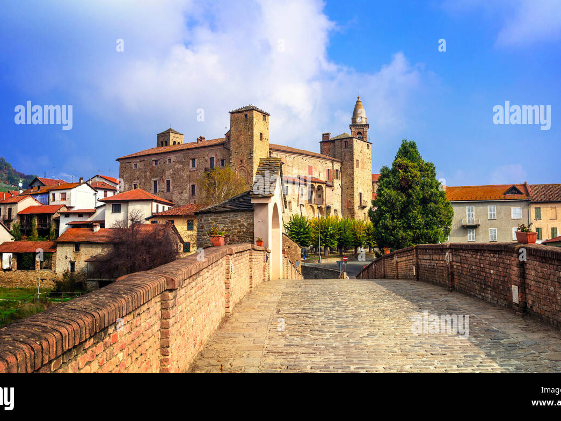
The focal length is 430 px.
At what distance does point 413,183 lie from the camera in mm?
39899

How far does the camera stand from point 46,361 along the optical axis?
2.10 meters

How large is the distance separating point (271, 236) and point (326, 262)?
128 ft

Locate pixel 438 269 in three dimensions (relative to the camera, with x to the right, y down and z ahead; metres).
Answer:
(4.70, 1.75, 12.74)

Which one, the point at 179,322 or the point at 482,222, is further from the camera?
the point at 482,222

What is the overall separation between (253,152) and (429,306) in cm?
5467

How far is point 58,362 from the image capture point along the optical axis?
7.37 feet

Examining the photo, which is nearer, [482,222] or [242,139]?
[482,222]

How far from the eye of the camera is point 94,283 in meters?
41.9

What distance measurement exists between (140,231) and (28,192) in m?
42.8

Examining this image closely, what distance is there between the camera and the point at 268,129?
65.6 metres

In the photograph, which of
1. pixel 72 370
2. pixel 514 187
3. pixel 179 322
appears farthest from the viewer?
pixel 514 187

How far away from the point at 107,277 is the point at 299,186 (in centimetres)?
3773

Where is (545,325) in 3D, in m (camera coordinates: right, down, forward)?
(4.23, 1.83, 6.82)

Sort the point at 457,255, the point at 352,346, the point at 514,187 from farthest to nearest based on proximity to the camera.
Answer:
the point at 514,187
the point at 457,255
the point at 352,346

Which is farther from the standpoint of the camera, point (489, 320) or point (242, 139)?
point (242, 139)

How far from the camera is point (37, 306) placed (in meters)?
35.4

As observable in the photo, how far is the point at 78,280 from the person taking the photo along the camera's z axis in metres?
43.0

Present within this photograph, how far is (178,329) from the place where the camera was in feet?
14.6

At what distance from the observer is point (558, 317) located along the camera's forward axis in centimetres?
648

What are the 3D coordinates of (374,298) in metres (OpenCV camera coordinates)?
(2.30, 2.15, 10.48)

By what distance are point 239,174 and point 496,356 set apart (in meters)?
58.8
